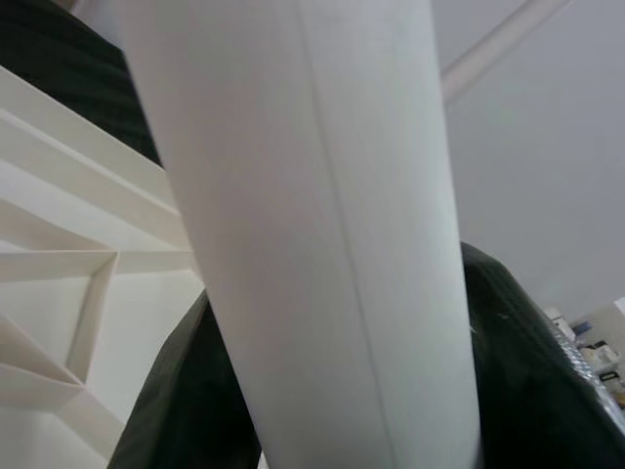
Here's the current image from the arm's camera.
The depth of pixel 489,391 is 6 centimetres.
The estimated depth of pixel 219,407 from the camera is 6 centimetres.
The distance from the camera to pixel 450,330 is 6 centimetres.
